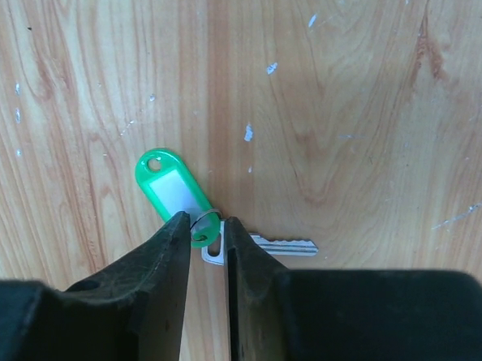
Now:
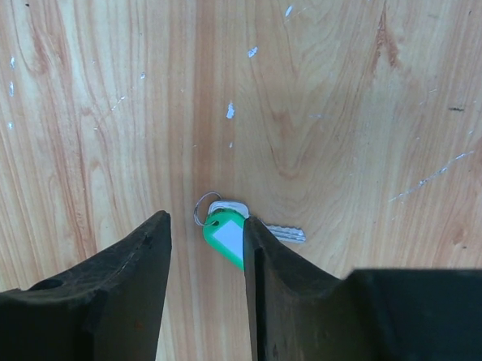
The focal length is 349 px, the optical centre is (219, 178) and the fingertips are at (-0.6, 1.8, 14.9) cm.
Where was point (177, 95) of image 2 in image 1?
[189, 117]
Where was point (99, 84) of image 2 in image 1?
[106, 108]
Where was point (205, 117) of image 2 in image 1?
[221, 140]
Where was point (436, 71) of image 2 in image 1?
out of view
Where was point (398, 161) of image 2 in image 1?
[443, 185]
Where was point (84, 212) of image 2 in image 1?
[97, 240]
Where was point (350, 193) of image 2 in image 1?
[387, 220]
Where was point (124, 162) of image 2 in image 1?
[136, 189]
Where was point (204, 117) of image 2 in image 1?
[219, 140]
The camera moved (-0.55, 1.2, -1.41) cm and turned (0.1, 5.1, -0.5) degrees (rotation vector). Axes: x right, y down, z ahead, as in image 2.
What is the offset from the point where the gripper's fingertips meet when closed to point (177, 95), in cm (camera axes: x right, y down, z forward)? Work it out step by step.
In image 1: (189, 117)
Lens distortion: small
With the camera's turn undone = (189, 117) rotated by (-0.1, -5.1, 0.5) degrees = (158, 117)
Shift in y = 117 − 95 = 22 px
Pixels from centre = 117 − 178 = -61 px
Depth = (focal length × move down − pixels from centre × move ahead) ÷ shift = (349 × 1.2 − (-61) × (-1.41)) ÷ 22 = (418.8 − 86.01) ÷ 22 = 332.79 ÷ 22 = 15.1 cm
Right of the camera = (x − centre x) × depth ÷ focal length = (177 − 219) × 15.1 ÷ 349 = -1.8 cm
Down from the camera = (y − centre y) × depth ÷ focal length = (95 − 178) × 15.1 ÷ 349 = -3.6 cm
From the fingertips = (right, down, depth) − fingertips = (-1.8, -3.6, 15.1) − (-0.6, 1.8, 14.9) = (-1.2, -5.4, 0.2) cm
Between the fingers? no
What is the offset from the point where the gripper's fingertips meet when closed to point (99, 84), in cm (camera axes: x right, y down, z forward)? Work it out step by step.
In image 1: (106, 108)
Lens distortion: small
With the camera's turn undone = (106, 108) rotated by (-0.1, -5.1, 0.5) degrees = (71, 105)
Shift in x = 71 − 99 = -28 px
Pixels from centre = 71 − 219 = -148 px
Depth = (focal length × move right − pixels from centre × move ahead) ÷ shift = (349 × (-0.55) − (-148) × (-1.41)) ÷ (-28) = (-191.95 − 208.68) ÷ (-28) = -400.63 ÷ (-28) = 14.3 cm
Right of the camera = (x − centre x) × depth ÷ focal length = (99 − 219) × 14.3 ÷ 349 = -4.9 cm
Down from the camera = (y − centre y) × depth ÷ focal length = (84 − 178) × 14.3 ÷ 349 = -3.9 cm
From the fingertips = (right, down, depth) − fingertips = (-4.9, -3.9, 14.3) − (-0.6, 1.8, 14.9) = (-4.3, -5.7, -0.6) cm
Between the fingers? no
